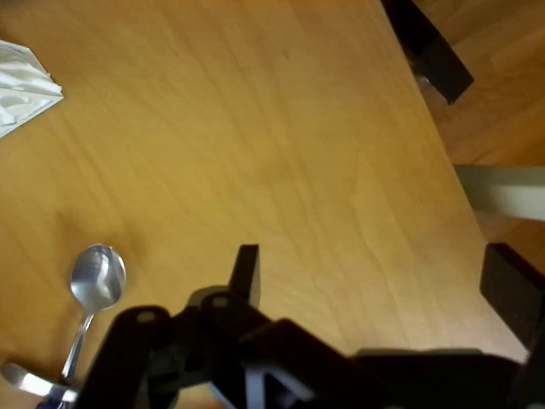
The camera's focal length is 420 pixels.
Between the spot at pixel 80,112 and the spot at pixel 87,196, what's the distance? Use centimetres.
About 6 centimetres.
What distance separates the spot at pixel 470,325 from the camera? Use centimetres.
36 centimetres.
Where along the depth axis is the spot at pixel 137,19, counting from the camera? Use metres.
Somewhere near 0.31 metres.
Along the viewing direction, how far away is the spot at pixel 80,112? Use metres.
It's roughly 0.32 metres from the lens.
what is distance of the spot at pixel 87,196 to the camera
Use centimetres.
Looks like 33 centimetres.
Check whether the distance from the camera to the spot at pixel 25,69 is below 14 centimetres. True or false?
false
